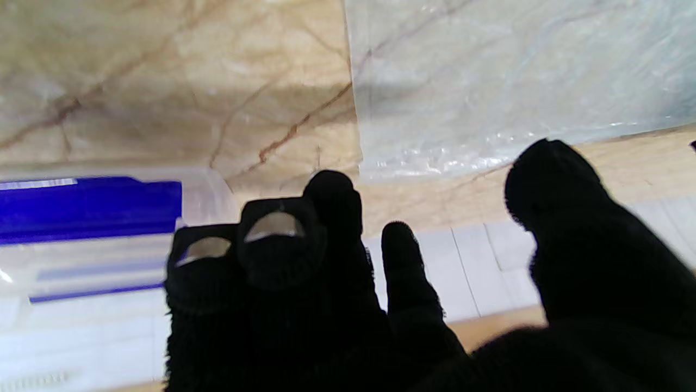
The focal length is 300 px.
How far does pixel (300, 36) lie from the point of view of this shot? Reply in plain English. 11.5 centimetres, roughly.
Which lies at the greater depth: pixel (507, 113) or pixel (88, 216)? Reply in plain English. Pixel (507, 113), by depth.
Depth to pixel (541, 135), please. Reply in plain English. Pixel (541, 135) sits about 21.4 centimetres away.
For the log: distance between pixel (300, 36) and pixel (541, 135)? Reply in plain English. About 18.8 centimetres.
